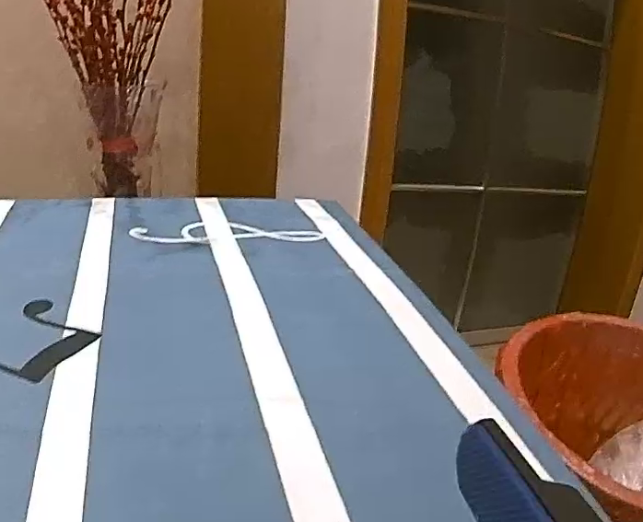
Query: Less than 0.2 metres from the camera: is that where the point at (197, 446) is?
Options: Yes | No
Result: No
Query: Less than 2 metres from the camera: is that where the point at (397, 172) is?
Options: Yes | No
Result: Yes
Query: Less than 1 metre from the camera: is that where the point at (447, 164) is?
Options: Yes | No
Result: No
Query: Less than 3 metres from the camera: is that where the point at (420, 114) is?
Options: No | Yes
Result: Yes
